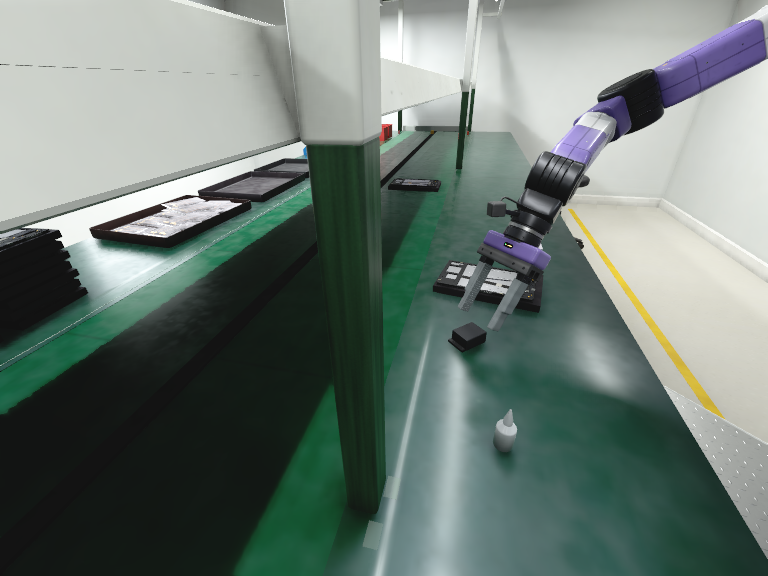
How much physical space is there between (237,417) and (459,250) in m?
0.736

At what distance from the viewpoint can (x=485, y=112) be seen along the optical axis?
3779 millimetres

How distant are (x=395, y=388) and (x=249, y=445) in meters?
0.223

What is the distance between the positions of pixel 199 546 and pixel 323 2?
485 millimetres

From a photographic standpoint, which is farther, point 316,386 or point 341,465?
point 316,386

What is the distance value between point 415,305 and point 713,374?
1729 millimetres

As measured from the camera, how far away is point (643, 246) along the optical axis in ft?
9.568

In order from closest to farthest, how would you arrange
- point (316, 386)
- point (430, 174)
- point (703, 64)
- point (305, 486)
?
point (305, 486), point (316, 386), point (703, 64), point (430, 174)

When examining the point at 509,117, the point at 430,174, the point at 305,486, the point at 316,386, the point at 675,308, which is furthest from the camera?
the point at 509,117

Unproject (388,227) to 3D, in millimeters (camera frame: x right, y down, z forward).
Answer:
(15, -207, 1203)

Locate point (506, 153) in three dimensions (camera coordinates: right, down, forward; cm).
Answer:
(85.9, -94.4, 247.1)

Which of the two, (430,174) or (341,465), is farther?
(430,174)

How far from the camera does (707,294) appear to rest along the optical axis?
2.244m

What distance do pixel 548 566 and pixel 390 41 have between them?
4373 millimetres

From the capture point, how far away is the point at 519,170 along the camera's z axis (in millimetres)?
1975

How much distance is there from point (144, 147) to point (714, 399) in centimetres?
210.0

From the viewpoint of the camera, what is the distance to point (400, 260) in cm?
97.4

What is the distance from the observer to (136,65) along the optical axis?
0.117 meters

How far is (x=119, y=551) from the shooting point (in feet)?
1.206

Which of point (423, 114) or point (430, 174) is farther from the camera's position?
point (423, 114)

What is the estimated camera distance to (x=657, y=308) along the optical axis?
2113mm

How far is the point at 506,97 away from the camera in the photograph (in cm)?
366.9

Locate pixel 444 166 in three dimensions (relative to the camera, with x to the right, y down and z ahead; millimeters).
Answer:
(361, -725, 2100)
